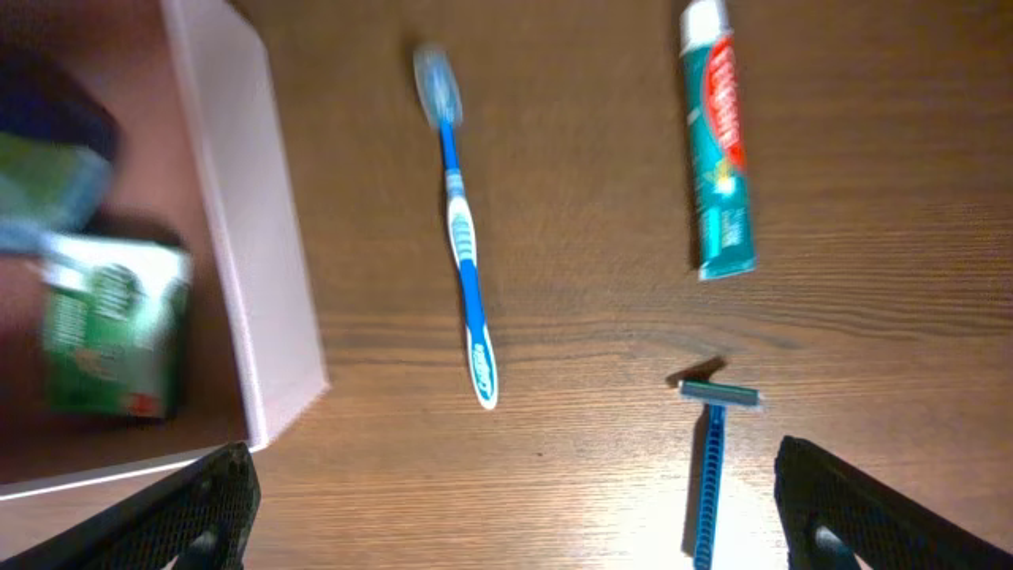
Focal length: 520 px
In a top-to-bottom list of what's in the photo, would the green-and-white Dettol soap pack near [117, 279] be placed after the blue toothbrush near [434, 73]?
Yes
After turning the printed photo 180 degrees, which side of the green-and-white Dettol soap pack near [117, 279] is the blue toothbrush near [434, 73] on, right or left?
Left
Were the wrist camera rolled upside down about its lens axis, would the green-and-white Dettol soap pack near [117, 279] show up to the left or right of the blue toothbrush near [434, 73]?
Right
